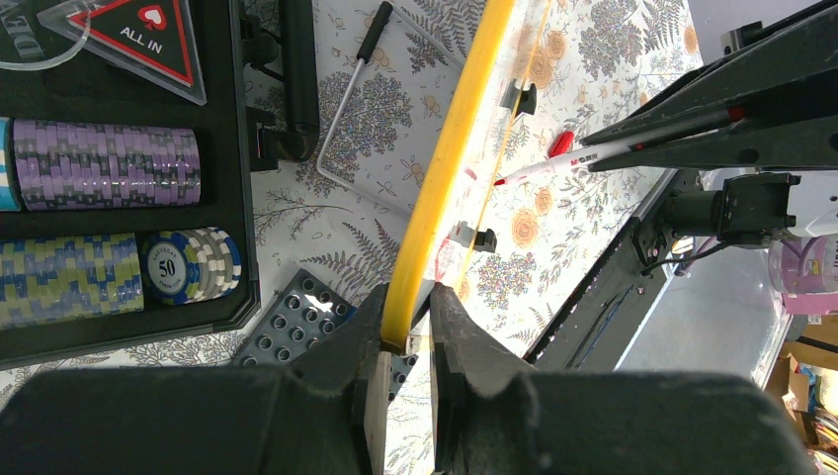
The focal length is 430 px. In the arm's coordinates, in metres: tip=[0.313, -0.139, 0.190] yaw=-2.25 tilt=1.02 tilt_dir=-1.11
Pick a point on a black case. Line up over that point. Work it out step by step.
Black case: at (82, 91)
Where the gripper would land: (275, 270)
Offset right in the picture ~ -0.104 m
Offset up in the picture ~ 0.091 m
Picture right, in the arm's axes = (cos(yaw), sin(yaw)) = (cos(-2.25), sin(-2.25)) = (-0.628, -0.778)
Picture up, in the arm's axes = (-sin(yaw), cos(yaw)) = (0.778, -0.628)
Move = offset right * picture right + offset up * picture up = -0.104 * (-0.628, -0.778) + 0.091 * (0.778, -0.628) = (0.136, 0.024) m
New position = tip + move = (0.313, -0.139) + (0.136, 0.024) = (0.449, -0.115) m
Distance to move = sqrt(0.136**2 + 0.024**2) = 0.138 m
Already lined up (within 0.02 m)? 0.138 >= 0.02, so no
